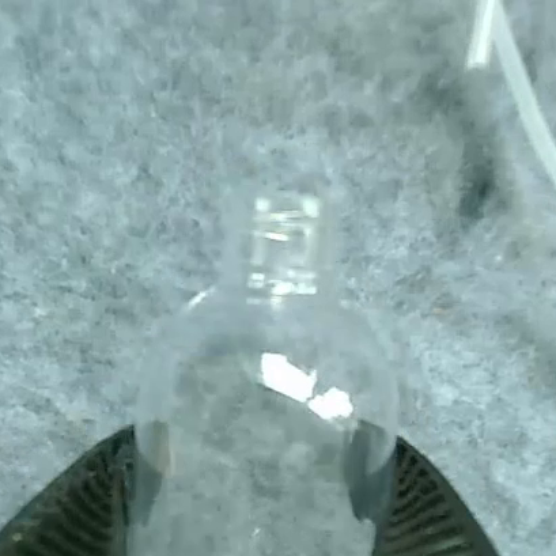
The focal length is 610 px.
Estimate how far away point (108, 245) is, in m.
0.119
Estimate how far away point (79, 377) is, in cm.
12.4
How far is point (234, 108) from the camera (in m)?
0.115
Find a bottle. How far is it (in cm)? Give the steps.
Pixel: (268, 411)
Opposite edges: (136, 418), (395, 434)
Span in pixels = √((395 − 136)² + (434 − 418)²) = 259 px
Physical span ≈ 5.1 cm
Distance from the camera = focal length × physical span / span in pixels = 610 × 5.1 / 259 = 12.0 cm
